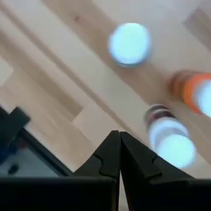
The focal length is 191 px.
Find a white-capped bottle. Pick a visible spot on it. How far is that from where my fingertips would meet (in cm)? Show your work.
Where the fingertips would meet: at (120, 138), depth ≈ 10.9 cm
White-capped bottle: at (129, 43), depth ≈ 12.6 cm
Ahead = object depth - fingertip depth = 12.6 - 10.9 = 1.7 cm
Right of the fingertips ≈ 0.8 cm
Down from the fingertips ≈ -6.0 cm
Distance = √(ahead² + right² + down²) = √(1.7² + 0.8² + (-6.0)²) = 6.3 cm
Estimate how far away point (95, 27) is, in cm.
22.2
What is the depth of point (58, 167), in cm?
26.9
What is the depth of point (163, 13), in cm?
20.8
